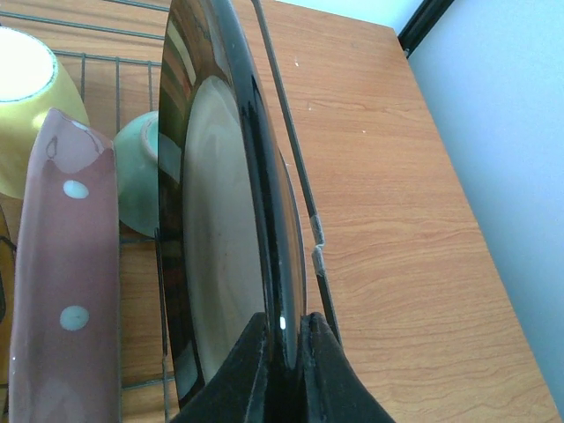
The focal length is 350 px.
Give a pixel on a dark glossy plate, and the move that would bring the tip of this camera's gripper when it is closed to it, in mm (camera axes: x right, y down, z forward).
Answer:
(220, 220), offset (-33, -27, 86)

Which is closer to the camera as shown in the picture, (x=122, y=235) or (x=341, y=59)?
(x=122, y=235)

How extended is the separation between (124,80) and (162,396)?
1.003 feet

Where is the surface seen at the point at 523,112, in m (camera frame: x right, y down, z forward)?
(0.317, -0.127, 0.446)

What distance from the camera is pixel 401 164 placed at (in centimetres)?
44.7

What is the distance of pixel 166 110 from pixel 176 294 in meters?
0.122

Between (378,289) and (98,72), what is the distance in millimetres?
367

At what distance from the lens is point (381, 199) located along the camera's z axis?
1.338 ft

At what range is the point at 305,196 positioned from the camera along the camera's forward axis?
36.9 centimetres

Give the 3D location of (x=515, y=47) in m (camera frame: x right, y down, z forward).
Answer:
(0.314, -0.218, 0.456)

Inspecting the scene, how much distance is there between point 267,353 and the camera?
7.3 cm

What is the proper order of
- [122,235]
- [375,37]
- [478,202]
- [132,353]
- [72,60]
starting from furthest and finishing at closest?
1. [375,37]
2. [478,202]
3. [72,60]
4. [122,235]
5. [132,353]

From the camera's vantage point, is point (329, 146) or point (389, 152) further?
point (389, 152)

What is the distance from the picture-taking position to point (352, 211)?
1.263 feet

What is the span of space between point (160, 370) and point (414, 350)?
234 mm

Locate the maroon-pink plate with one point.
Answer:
(66, 292)

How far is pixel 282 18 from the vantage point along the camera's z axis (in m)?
0.504

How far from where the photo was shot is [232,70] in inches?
3.19

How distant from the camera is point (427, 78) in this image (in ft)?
1.954
